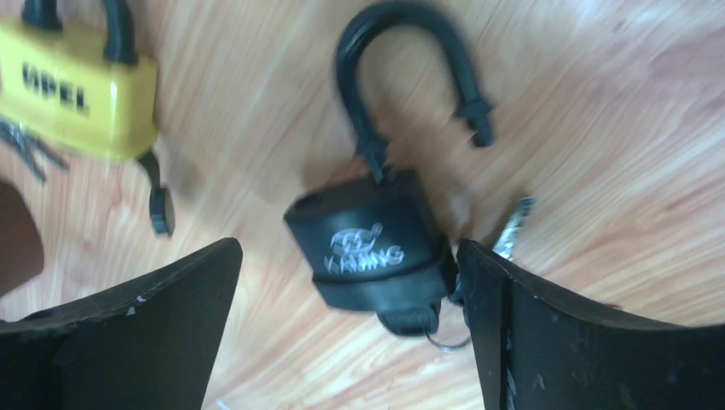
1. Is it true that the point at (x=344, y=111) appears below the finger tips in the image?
No.
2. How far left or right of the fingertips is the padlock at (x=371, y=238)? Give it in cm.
The sideways correction needed to align the end effector with the padlock at (x=371, y=238) is 1.0 cm right.
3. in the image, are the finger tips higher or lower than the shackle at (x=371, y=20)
The finger tips are lower in the image.
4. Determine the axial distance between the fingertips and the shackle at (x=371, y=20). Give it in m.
Moving straight along its axis, the tool tip reaches the level of the shackle at (x=371, y=20) after 0.026 m.
